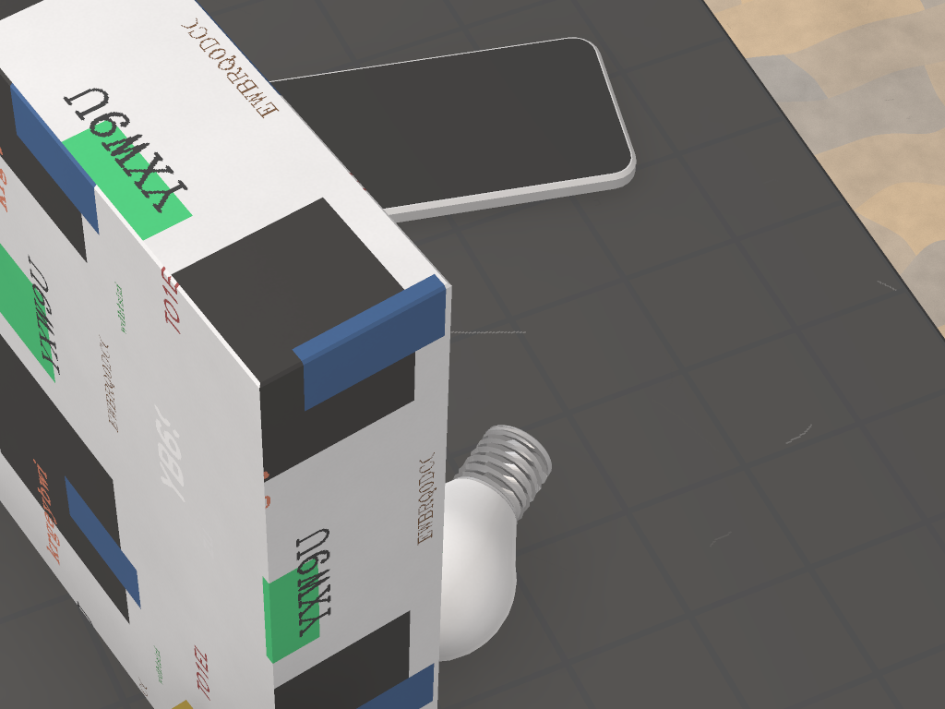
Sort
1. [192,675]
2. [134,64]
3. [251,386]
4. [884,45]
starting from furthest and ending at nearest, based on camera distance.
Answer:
[884,45]
[192,675]
[134,64]
[251,386]

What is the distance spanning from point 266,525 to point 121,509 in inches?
4.80

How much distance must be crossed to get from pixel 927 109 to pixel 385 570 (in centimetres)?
153.8

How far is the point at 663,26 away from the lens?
113.8cm

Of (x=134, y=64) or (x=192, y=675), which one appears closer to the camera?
(x=134, y=64)

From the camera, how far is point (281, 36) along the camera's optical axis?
3.706 ft

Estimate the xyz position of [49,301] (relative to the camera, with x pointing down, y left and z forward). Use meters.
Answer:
(-0.015, 0.118, 0.832)

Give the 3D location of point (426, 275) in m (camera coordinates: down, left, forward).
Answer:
(-0.019, 0.011, 0.734)

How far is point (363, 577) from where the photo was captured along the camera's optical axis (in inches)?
31.80

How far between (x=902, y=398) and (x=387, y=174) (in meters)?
0.20

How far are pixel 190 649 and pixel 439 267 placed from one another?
0.760ft

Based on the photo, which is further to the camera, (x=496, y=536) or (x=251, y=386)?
(x=496, y=536)

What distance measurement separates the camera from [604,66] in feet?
3.66

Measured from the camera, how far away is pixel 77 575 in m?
0.95

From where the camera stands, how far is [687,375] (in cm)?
103.6

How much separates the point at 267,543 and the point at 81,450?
0.426 feet

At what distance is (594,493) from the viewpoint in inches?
39.53

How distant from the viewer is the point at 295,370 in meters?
0.72

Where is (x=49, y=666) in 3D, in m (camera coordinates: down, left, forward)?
(0.100, 0.136, 0.957)

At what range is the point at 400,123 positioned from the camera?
3.586ft

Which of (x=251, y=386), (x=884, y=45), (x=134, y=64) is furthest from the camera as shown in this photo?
(x=884, y=45)

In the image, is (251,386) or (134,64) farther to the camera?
(134,64)

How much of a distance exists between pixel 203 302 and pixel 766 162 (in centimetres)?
41.4
